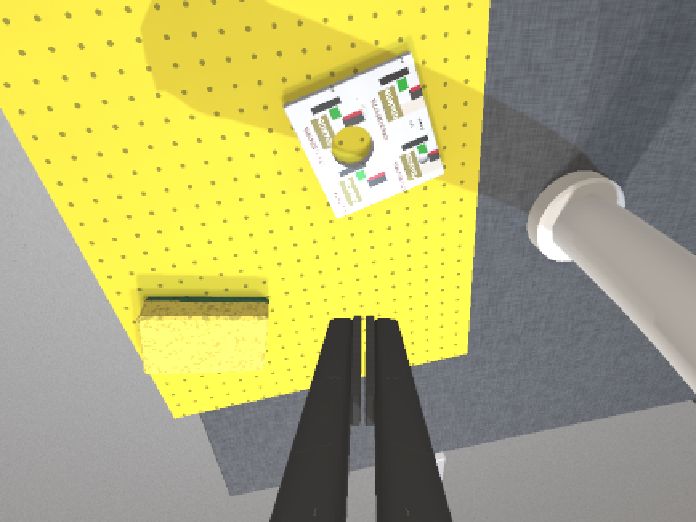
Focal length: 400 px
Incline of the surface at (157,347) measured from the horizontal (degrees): 0
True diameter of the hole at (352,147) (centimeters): 3.3
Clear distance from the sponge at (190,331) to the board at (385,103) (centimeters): 10.5
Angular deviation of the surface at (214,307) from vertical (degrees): 0
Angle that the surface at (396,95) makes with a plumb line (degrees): 90
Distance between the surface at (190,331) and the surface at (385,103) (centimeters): 24.6
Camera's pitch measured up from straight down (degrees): 36
